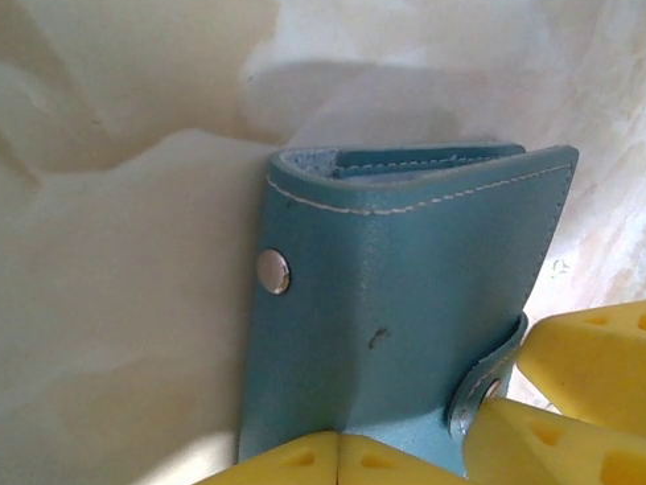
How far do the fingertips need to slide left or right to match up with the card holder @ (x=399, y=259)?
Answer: Right: 0.009 m.
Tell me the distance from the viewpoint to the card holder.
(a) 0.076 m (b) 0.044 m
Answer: a
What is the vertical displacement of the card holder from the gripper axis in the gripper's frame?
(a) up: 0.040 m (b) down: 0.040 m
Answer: a
